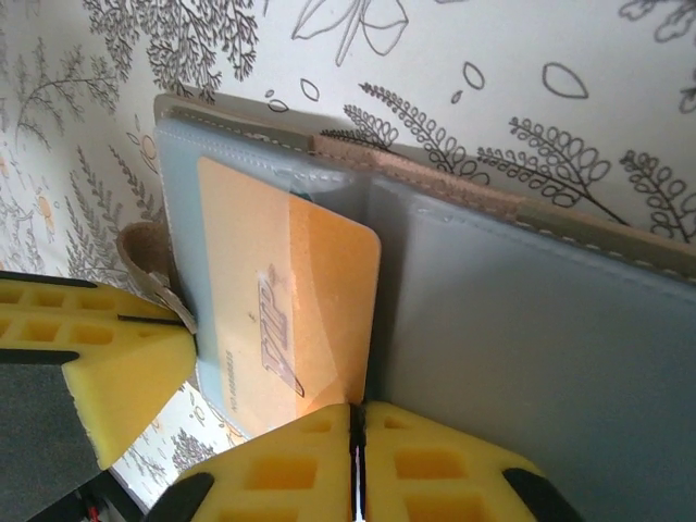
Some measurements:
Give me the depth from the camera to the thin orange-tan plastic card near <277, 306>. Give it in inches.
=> Approximately 3.8 in.
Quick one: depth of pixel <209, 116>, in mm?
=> Approximately 106 mm.
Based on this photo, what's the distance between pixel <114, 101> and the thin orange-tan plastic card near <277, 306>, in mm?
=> Approximately 96 mm.
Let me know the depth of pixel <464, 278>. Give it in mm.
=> Approximately 67 mm.
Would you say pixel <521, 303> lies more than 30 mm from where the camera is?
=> Yes.
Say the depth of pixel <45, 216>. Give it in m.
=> Approximately 0.221 m.
